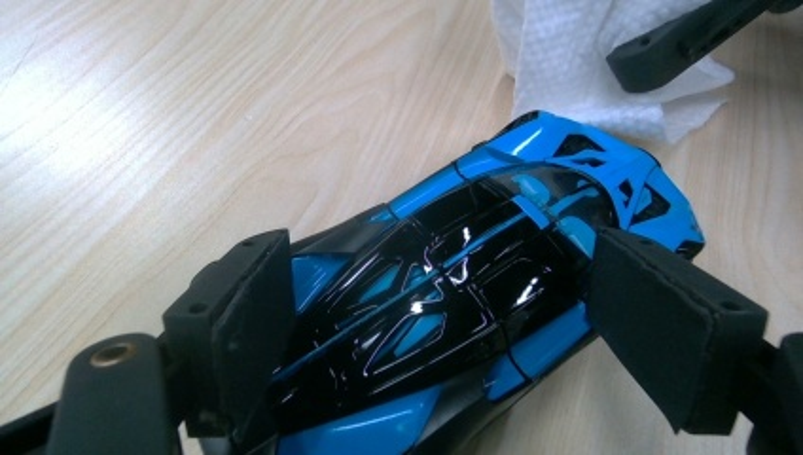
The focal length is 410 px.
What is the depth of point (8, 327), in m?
0.13
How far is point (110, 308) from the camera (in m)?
0.13
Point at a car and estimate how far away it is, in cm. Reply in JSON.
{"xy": [438, 289], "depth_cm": 9.7}
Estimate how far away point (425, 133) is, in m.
0.17
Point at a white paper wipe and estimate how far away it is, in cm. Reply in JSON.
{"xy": [559, 35], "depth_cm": 14.1}
